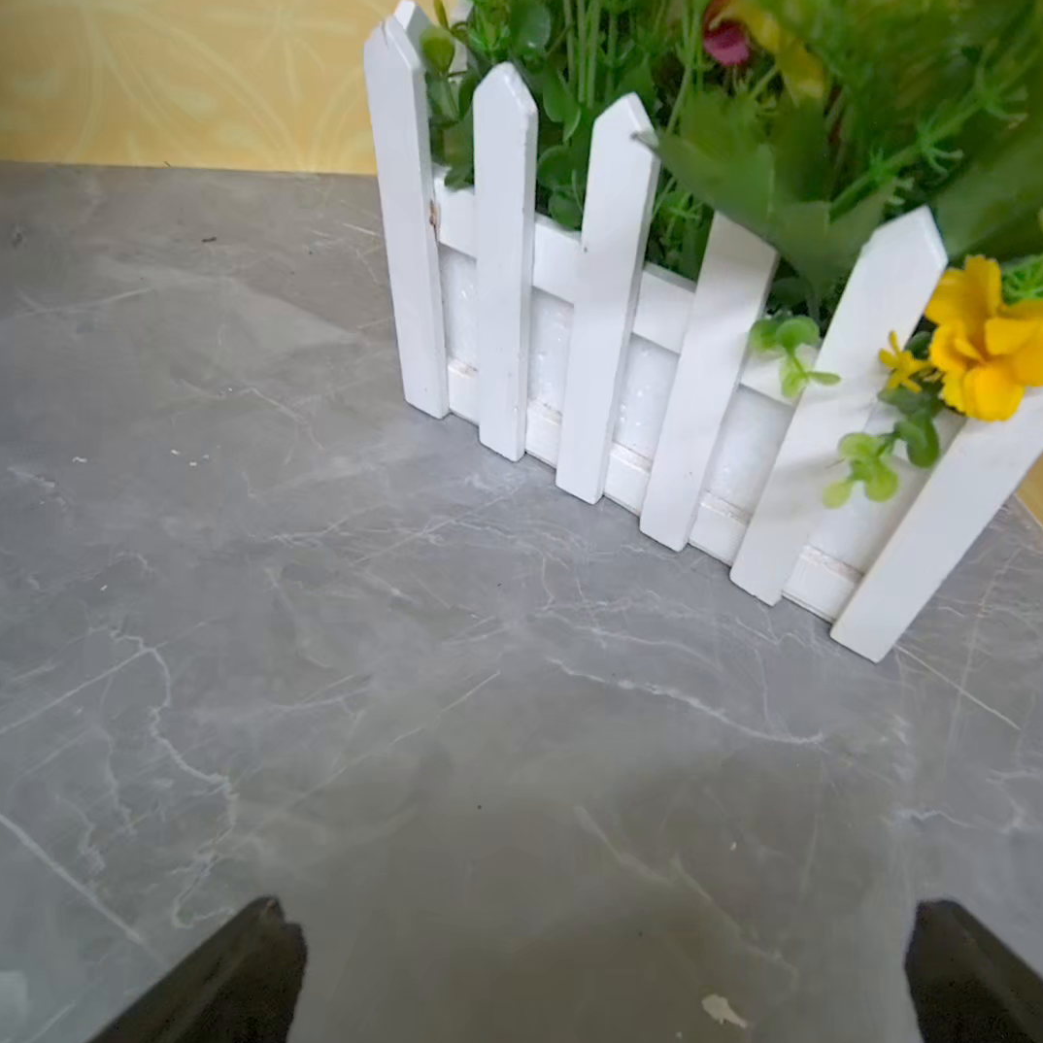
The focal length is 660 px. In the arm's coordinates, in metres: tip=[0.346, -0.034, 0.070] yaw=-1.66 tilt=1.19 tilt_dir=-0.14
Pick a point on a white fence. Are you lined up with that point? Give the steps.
White fence: pixel (603, 373)
Spot straight below the gripper: (555, 1019)
Gap right in the picture: about 0.003 m
Gap up in the picture: about 0.153 m
Picture right, in the arm's axes = (cos(yaw), sin(yaw)) = (cos(-1.66), sin(-1.66)) = (-0.089, -0.996)
Picture up, in the arm's axes = (-sin(yaw), cos(yaw)) = (0.996, -0.089)
Move = gap right * picture right + gap up * picture up = 0.003 * (-0.089, -0.996) + 0.153 * (0.996, -0.089) = (0.152, -0.017) m
Target = tip + move = (0.346, -0.034) + (0.152, -0.017) = (0.498, -0.051) m
Distance to move = sqrt(0.152^2 + (-0.017)^2) = 0.153 m
Lined up (within 0.02 m)? 0.153 >= 0.02, so no
